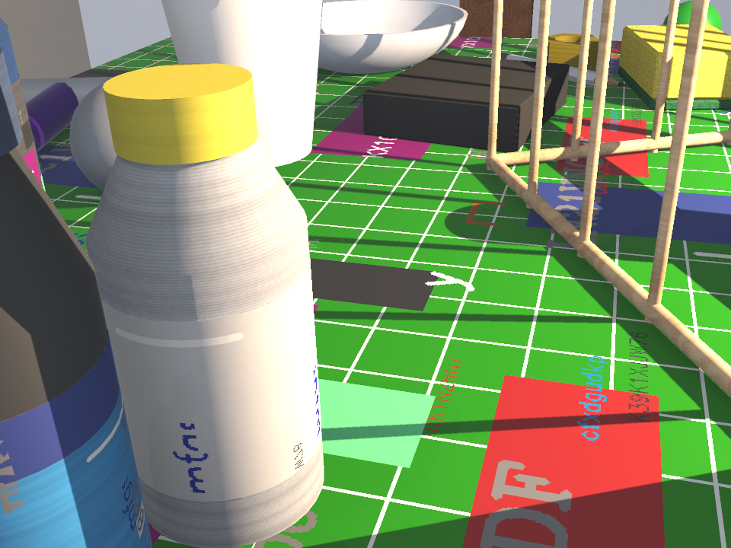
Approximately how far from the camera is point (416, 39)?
0.57 m

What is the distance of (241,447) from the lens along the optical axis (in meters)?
0.18

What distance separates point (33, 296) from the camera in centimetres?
11.9

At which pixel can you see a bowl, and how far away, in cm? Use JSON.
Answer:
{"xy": [384, 46], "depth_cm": 56.3}

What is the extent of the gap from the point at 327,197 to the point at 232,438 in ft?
0.74

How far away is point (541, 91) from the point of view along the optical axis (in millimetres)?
345

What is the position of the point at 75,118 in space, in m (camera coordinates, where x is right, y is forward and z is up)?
(-0.134, 0.370, 0.072)

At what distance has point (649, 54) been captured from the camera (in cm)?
50.4

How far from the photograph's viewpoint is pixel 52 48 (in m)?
1.99

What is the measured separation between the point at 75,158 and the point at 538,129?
8.39 inches

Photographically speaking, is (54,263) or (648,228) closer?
(54,263)

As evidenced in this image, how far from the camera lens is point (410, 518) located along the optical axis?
19.9cm

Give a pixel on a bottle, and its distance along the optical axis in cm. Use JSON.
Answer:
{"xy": [208, 308], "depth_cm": 16.2}

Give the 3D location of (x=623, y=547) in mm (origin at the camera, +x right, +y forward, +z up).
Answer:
(61, 188, -64)

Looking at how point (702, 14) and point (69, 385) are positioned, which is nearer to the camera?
point (69, 385)

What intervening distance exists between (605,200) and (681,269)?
7.3 cm

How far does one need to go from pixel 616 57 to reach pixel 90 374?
59.2 cm

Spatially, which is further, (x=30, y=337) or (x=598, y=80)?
(x=598, y=80)

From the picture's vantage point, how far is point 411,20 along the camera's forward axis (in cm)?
68.3
